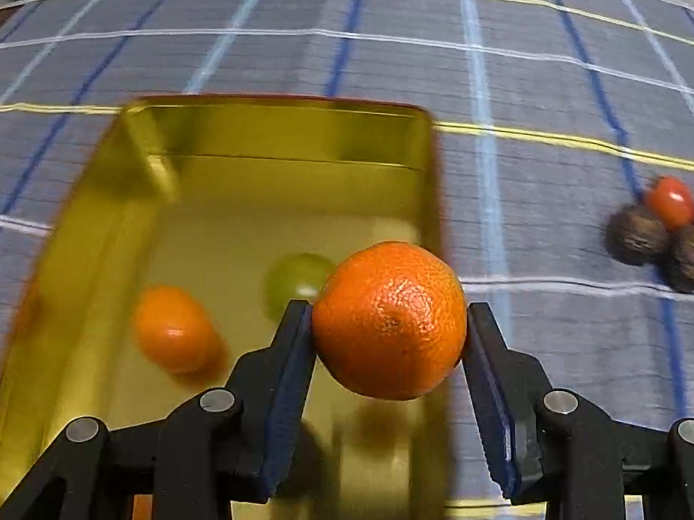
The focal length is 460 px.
Is the orange near (x=390, y=313) more than 0.08 m wide, edge to edge?
1) Yes 2) No
Answer:
2
Estimate the distance from the camera to the dark brown fruit near (x=636, y=235).
1) 0.223 m 2) 0.062 m 3) 0.033 m 4) 0.118 m
Answer:
1
What distance is the orange near (x=390, y=313) from the camera at?
1) 0.203 m 2) 0.101 m 3) 0.828 m 4) 0.410 m
Answer:
2
